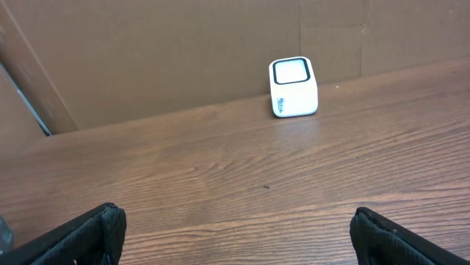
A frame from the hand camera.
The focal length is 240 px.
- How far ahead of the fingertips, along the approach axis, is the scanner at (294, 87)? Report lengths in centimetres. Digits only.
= 39.2
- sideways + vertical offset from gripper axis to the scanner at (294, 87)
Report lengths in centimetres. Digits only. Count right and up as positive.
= (11.4, -5.4)
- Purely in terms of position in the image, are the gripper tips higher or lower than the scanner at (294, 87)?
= lower
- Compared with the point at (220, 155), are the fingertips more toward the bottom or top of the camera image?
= bottom
